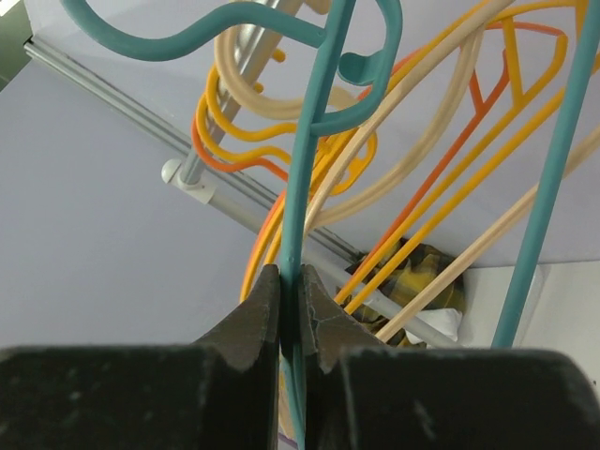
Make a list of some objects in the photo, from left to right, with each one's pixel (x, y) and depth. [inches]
1. beige plastic hanger: [243, 93], 7.7 in
2. camouflage fabric: [425, 262], 29.8 in

